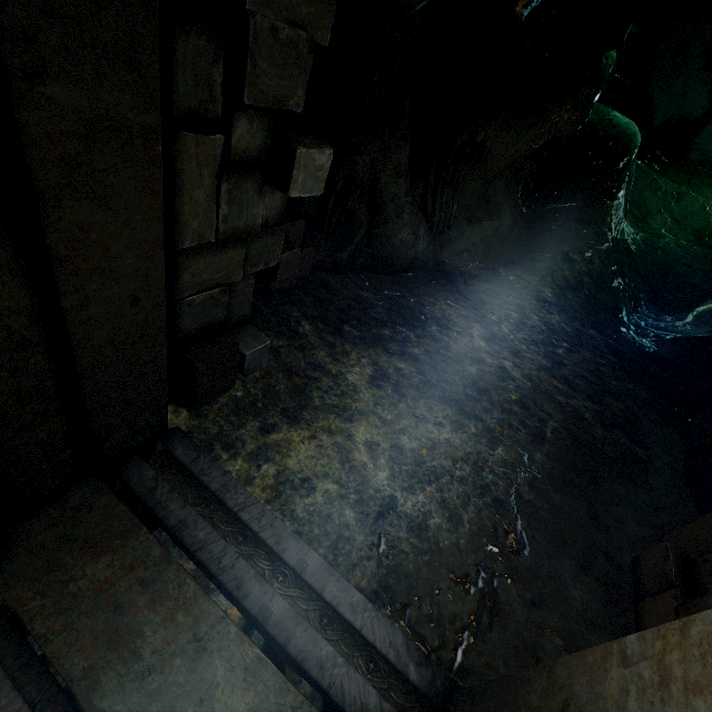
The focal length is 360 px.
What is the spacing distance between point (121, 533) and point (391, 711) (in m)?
1.77

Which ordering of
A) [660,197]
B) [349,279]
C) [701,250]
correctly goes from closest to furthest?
1. [349,279]
2. [701,250]
3. [660,197]

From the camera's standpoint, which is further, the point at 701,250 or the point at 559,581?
the point at 701,250

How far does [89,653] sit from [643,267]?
13920mm

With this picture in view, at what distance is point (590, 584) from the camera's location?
2.79 meters

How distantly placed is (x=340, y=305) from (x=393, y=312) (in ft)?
2.81

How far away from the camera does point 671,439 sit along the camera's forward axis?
4.58 meters

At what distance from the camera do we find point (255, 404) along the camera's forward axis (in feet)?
10.0

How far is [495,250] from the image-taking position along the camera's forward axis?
8977mm

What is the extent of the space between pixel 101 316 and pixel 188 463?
4.12 ft

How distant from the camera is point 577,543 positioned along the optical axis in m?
3.08

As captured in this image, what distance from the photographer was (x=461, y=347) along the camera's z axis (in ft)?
16.7

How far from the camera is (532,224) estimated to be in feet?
33.1

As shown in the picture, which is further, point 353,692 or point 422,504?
point 422,504

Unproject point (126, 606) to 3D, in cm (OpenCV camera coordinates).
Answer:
(-119, 130, 184)

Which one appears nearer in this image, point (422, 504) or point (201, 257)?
point (201, 257)

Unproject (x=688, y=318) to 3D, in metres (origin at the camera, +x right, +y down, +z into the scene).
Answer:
(8.75, -0.98, 9.38)

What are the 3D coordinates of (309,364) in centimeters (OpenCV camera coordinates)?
(-48, 9, 373)

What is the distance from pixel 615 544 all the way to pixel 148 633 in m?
3.63

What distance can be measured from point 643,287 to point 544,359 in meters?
7.24

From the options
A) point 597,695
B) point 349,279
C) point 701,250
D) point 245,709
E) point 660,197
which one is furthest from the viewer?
point 660,197

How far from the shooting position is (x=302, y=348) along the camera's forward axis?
382cm

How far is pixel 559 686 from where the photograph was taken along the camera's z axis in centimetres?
134
